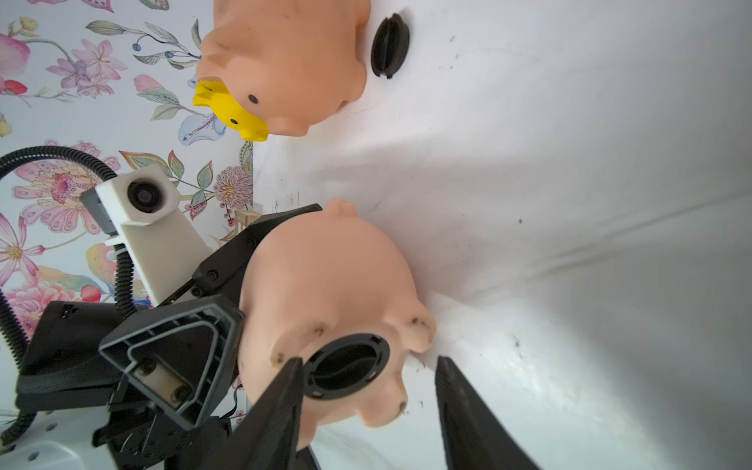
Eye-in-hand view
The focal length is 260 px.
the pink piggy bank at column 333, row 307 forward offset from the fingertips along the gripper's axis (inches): 0.7
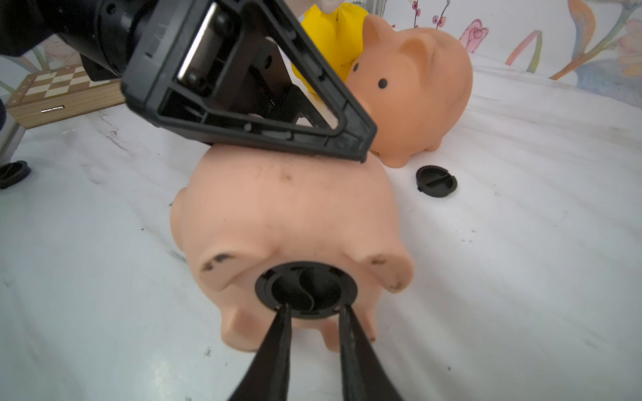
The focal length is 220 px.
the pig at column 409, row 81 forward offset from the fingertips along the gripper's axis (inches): 4.6
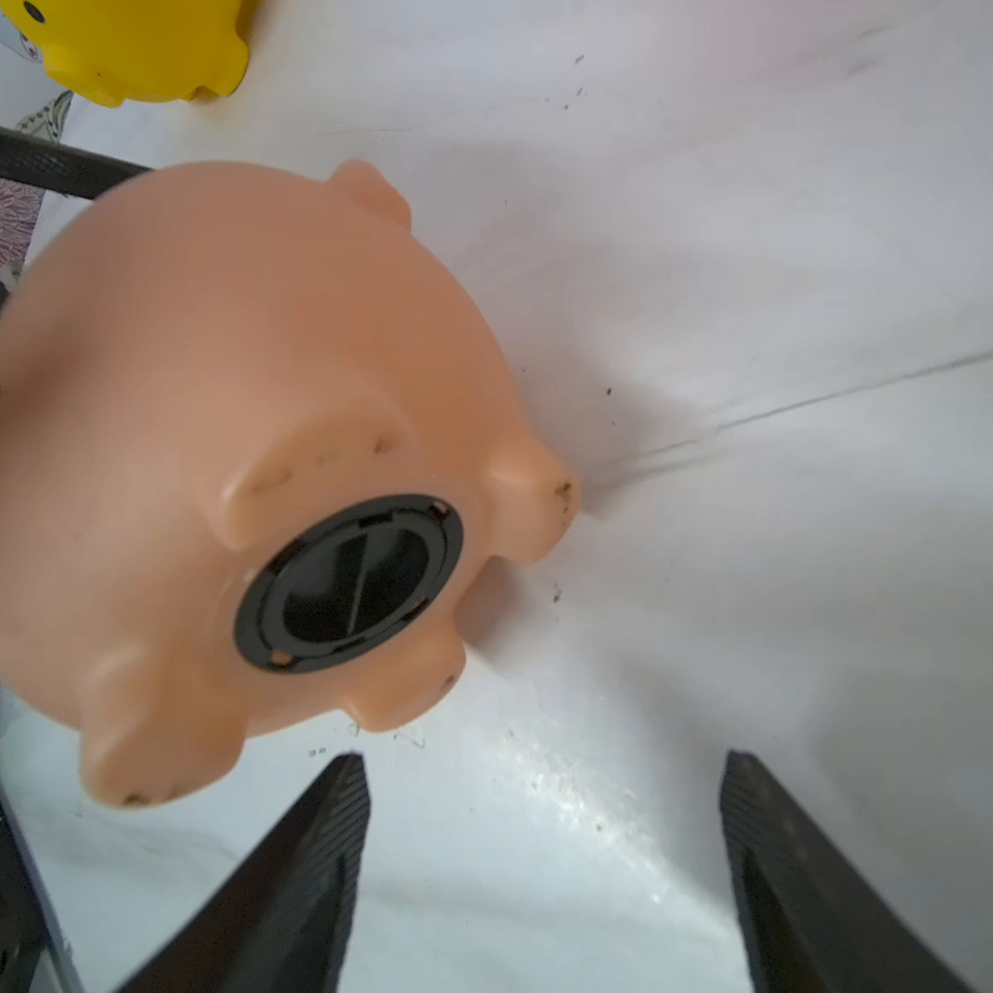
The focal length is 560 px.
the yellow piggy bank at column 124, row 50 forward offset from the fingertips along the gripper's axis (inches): 9.0
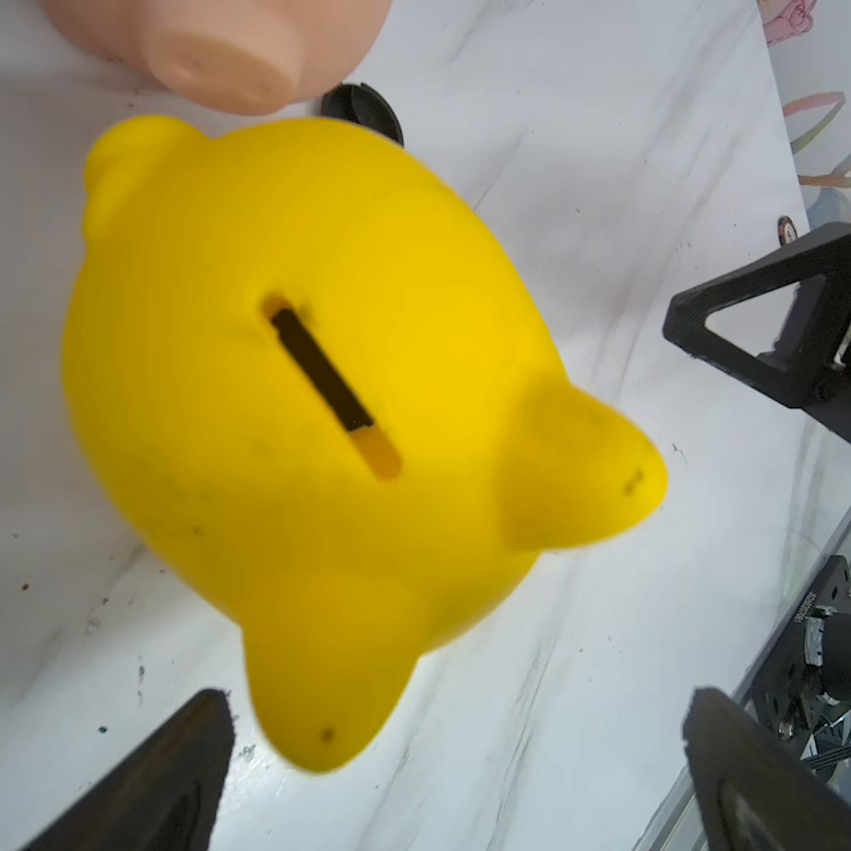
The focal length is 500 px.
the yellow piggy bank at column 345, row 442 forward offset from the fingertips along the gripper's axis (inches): 0.5
